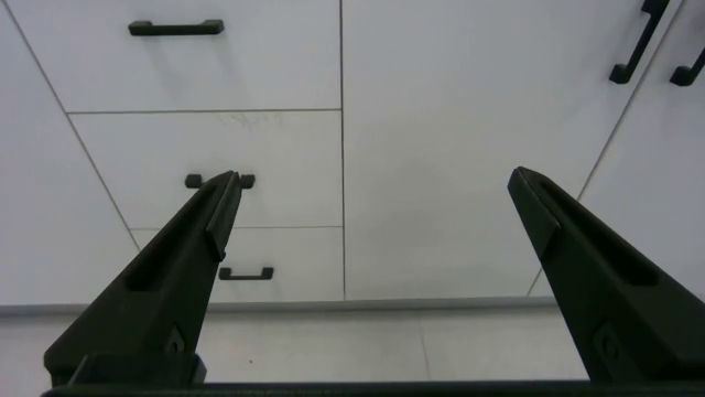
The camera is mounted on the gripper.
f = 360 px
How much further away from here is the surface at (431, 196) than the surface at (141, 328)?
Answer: 51.8 cm.
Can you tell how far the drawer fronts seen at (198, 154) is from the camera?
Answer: 53.5 cm.
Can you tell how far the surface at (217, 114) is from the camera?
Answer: 49.4 cm.
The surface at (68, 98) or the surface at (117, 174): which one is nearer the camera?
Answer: The surface at (68, 98).
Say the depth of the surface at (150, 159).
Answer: 53.9 cm.
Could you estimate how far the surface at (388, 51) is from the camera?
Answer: 44.6 cm.
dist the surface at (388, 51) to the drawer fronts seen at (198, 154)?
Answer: 30.8 cm.
